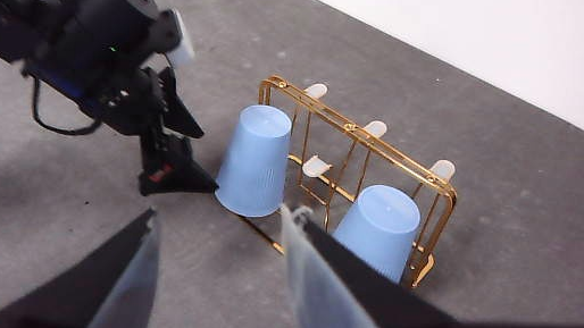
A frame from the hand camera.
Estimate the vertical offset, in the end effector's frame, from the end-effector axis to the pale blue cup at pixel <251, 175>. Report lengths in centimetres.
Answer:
Down 17.7 centimetres.
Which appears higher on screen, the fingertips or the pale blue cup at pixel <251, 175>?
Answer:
The pale blue cup at pixel <251, 175>.
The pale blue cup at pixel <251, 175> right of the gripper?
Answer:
Yep
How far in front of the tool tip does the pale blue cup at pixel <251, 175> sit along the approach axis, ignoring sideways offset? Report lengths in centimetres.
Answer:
Approx. 38.0 centimetres.
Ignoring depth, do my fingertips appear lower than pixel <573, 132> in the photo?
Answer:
Yep.
